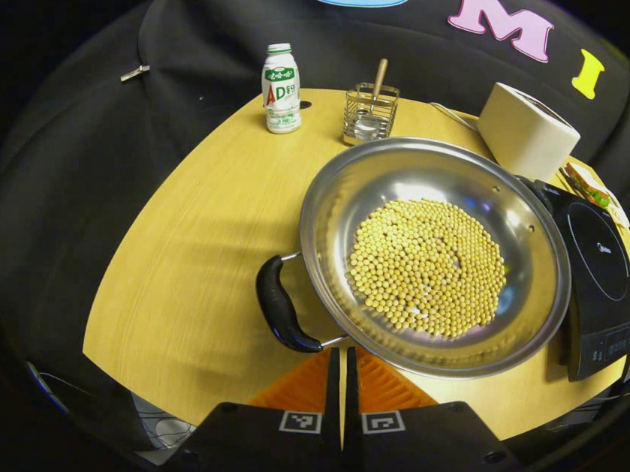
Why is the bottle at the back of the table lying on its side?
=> The bottle isn't lying on its side; it's standing upright.
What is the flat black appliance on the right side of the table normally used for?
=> Heating pots and pans for cooking
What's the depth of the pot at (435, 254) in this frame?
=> Its depth is about 22.1 cm.
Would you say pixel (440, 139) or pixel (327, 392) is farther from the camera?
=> pixel (440, 139)
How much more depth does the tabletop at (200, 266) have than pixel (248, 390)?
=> 7.8 cm more distance.
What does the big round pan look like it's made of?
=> Shiny metal, likely stainless steel
